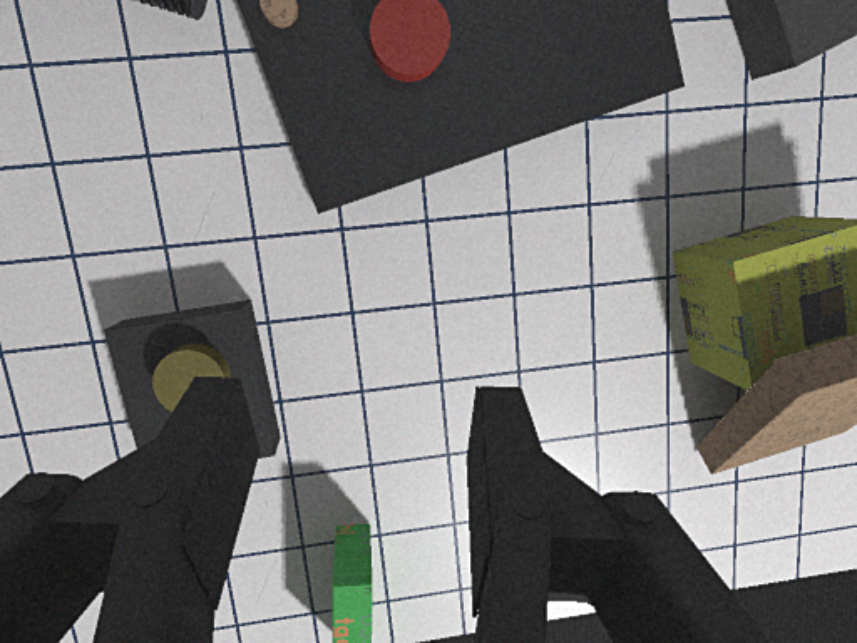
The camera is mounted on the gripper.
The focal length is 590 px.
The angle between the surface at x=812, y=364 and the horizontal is 44 deg.
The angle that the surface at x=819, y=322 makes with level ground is 0 deg.
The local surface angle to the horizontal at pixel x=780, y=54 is 90 deg.
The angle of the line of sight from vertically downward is 14 deg.
